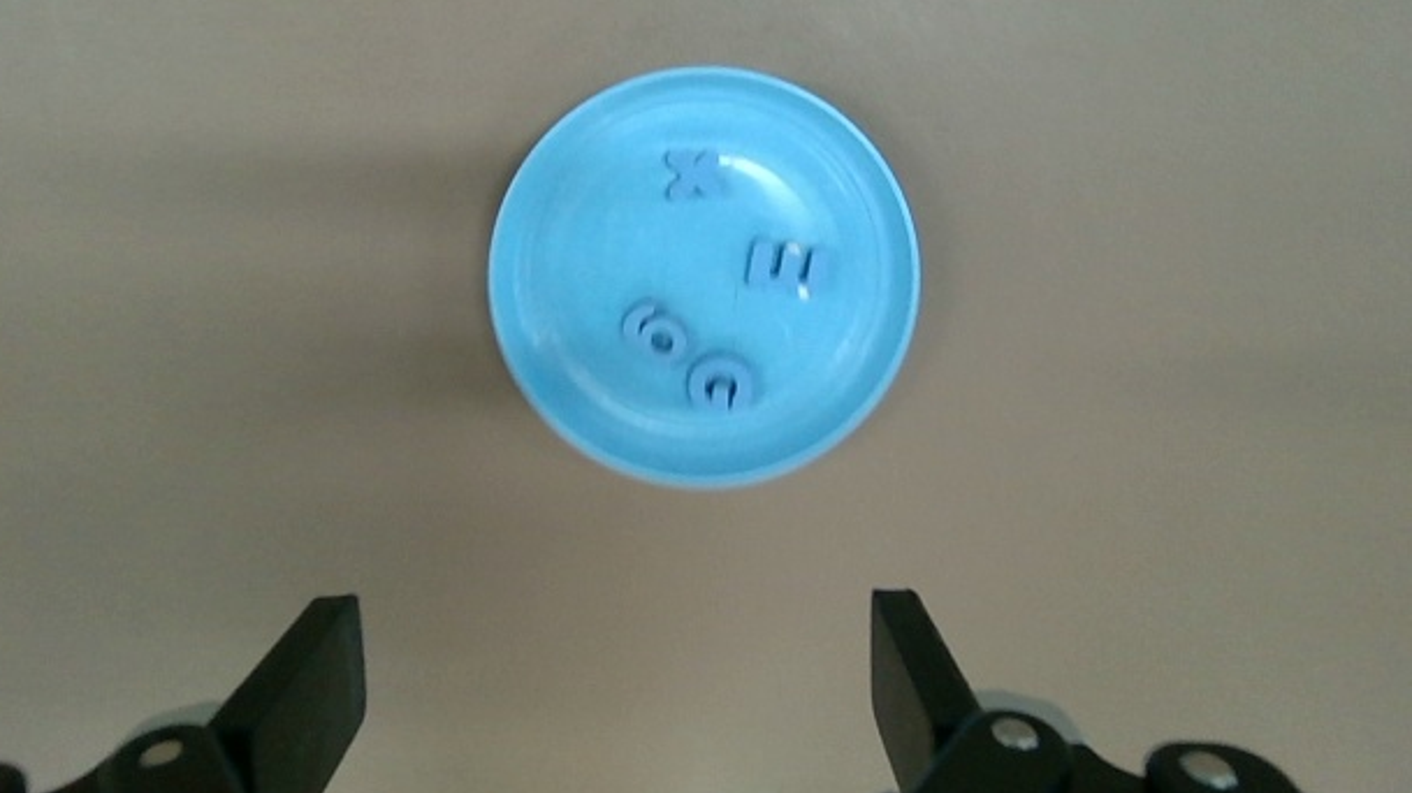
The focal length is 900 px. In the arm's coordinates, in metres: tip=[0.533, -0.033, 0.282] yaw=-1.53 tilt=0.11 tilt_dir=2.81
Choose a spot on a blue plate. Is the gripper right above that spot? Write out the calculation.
Blue plate: pixel (708, 270)
Going straight down, the gripper lands at: (669, 283)
Gap right in the picture ≈ 0.018 m
Gap up in the picture ≈ 0.006 m
Picture right, in the arm's axes = (cos(yaw), sin(yaw)) = (cos(-1.53), sin(-1.53)) = (0.041, -0.999)
Picture up, in the arm's axes = (-sin(yaw), cos(yaw)) = (0.999, 0.041)
Move = gap right × picture right + gap up × picture up = 0.018 × (0.041, -0.999) + 0.006 × (0.999, 0.041) = (0.007, -0.018) m
Target = tip + move = (0.533, -0.033) + (0.007, -0.018) = (0.540, -0.051) m
Distance to move = √(0.007² + (-0.018)²) = 0.019 m
Lined up (within 0.02 m)? 0.019 < 0.02, so yes
